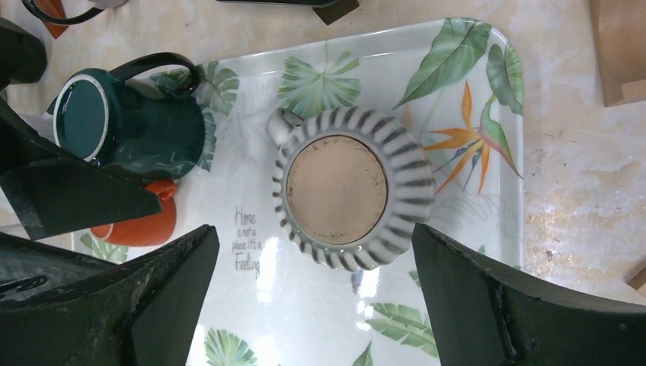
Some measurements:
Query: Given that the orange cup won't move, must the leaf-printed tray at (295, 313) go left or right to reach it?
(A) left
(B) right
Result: A
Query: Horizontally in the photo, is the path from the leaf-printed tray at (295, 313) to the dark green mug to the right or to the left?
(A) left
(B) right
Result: A
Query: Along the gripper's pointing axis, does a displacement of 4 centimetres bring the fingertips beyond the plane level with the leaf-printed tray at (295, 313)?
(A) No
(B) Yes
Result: B
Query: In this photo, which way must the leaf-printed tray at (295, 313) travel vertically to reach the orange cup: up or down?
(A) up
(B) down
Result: A
